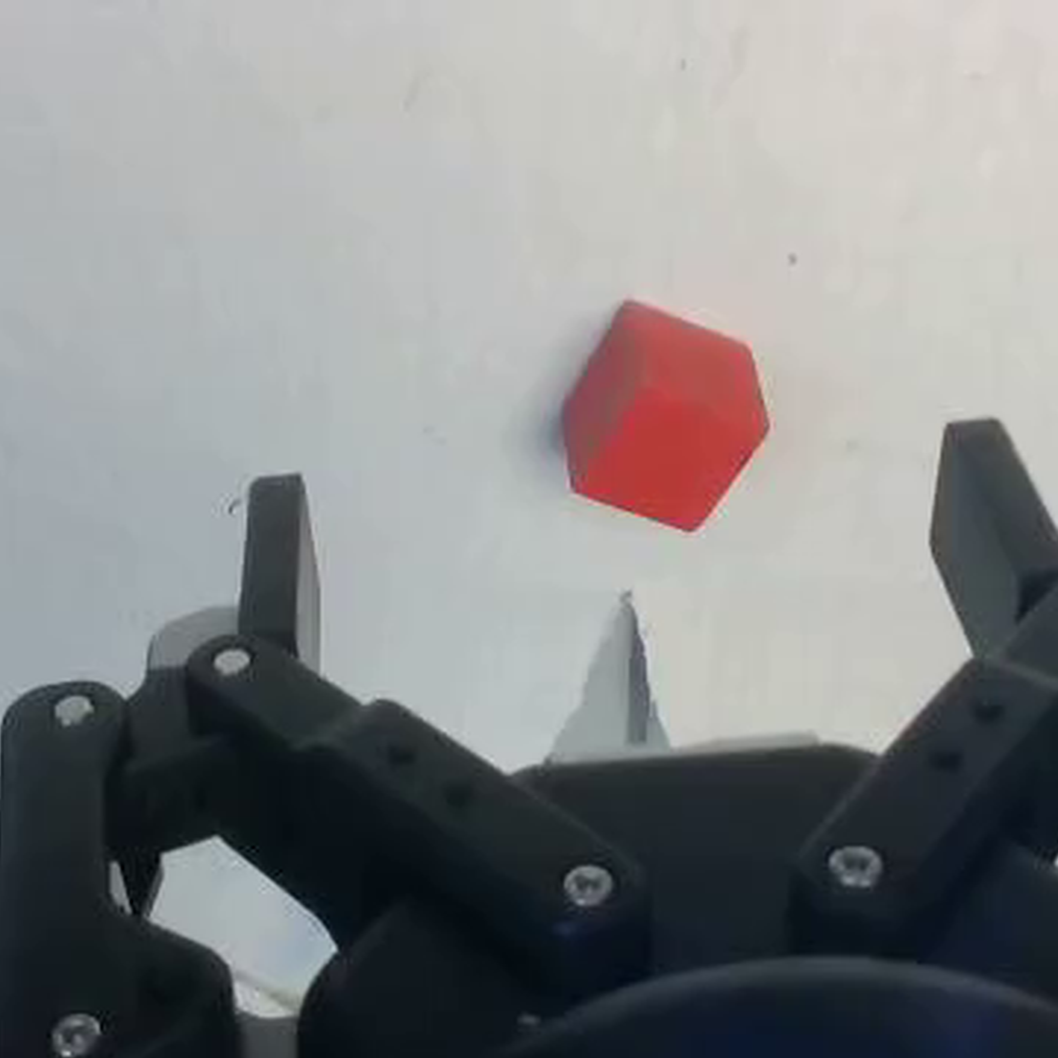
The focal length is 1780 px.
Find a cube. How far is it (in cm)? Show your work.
Location: (668, 418)
Edge pixels: (629, 509), (699, 328)
Size in the image = √((699 − 629)² + (509 − 328)²) = 194 px
Physical size ≈ 6.5 cm
Depth = focal length × physical size ÷ size in the image = 1780 × 6.5 ÷ 194 = 59.6 cm
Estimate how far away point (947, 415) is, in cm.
64.0
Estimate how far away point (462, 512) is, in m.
0.670
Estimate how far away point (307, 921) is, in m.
0.844
